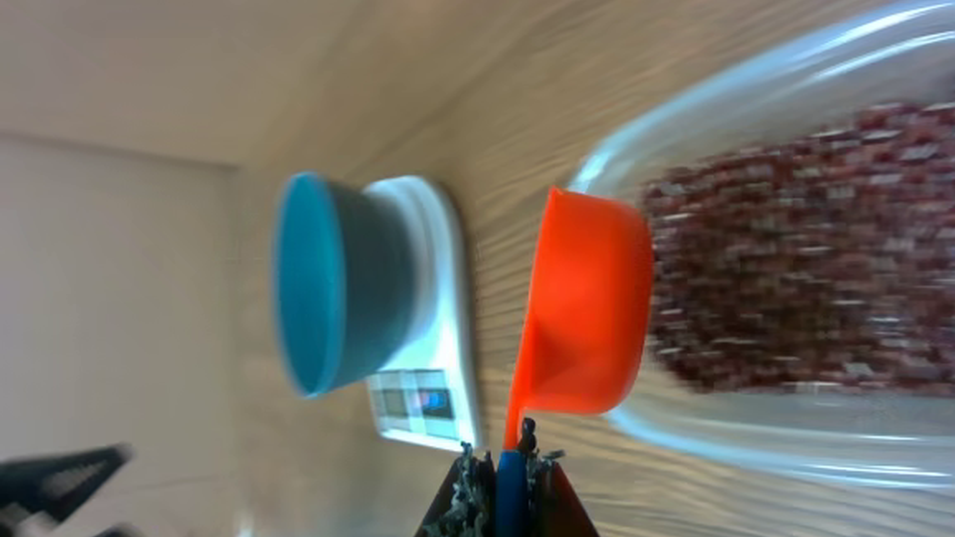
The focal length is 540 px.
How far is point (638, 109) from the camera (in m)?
0.281
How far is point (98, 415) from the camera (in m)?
0.937
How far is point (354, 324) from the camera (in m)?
0.346
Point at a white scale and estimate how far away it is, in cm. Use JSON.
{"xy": [423, 385], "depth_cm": 42.6}
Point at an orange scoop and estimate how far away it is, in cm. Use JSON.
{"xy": [592, 268], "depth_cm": 13.2}
